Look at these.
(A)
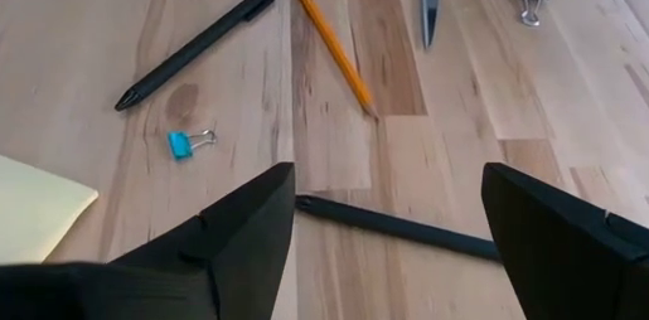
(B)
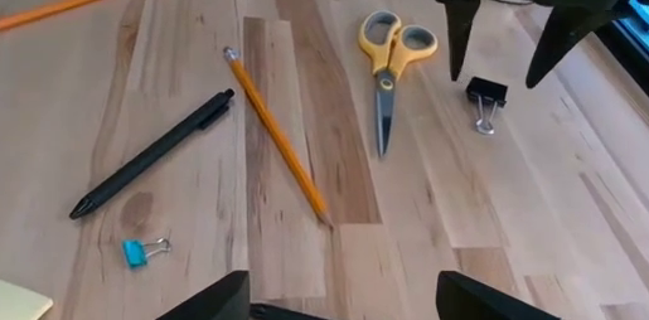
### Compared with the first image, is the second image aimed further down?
no

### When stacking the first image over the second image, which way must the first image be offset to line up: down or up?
down

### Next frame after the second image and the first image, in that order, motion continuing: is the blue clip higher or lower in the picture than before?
higher

